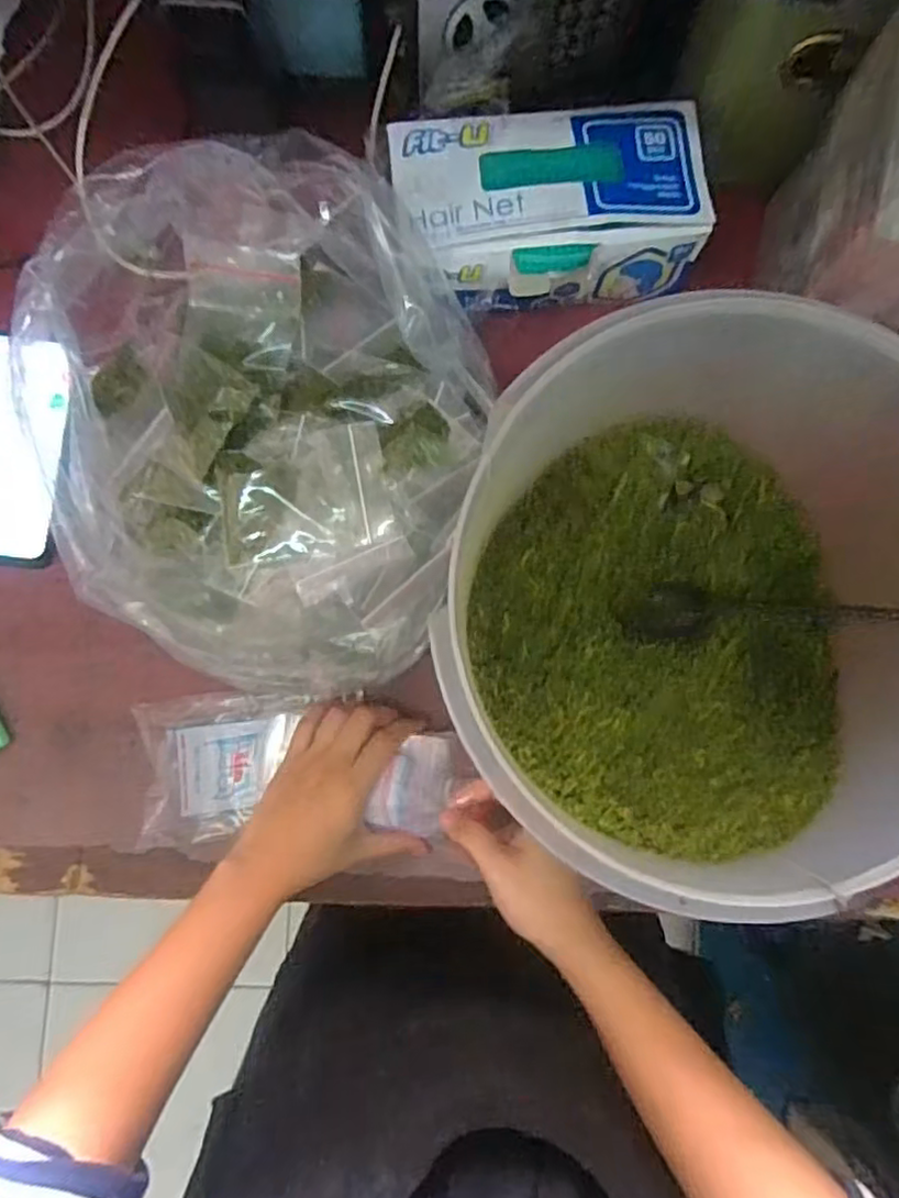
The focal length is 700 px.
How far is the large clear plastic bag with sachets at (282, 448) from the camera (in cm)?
44.5
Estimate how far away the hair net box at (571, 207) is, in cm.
49.2
